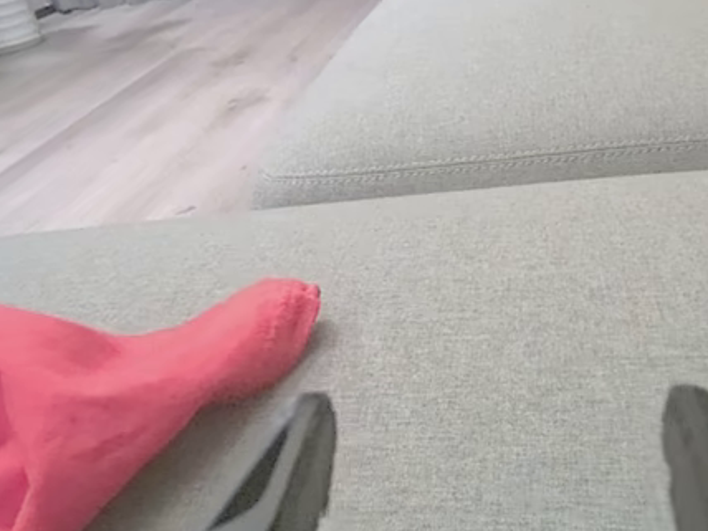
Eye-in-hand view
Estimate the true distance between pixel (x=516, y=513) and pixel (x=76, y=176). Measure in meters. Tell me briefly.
The distance separating pixel (x=516, y=513) and pixel (x=76, y=176) is roughly 1.810 meters.
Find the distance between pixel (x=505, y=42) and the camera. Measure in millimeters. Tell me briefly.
In this image, the depth of pixel (x=505, y=42) is roughly 744 millimeters.
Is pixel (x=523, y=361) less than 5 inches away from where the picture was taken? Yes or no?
no
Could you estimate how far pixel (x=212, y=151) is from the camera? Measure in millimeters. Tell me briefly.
Pixel (x=212, y=151) has a depth from the camera of 1886 millimeters.
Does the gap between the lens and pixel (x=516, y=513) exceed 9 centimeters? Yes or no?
yes
